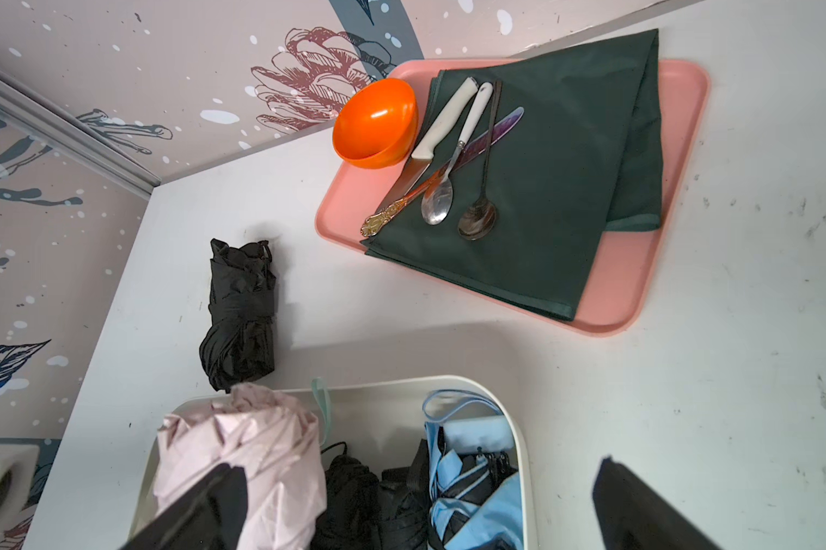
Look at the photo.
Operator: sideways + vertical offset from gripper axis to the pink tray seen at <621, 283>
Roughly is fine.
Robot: 0.17m right and 0.06m down
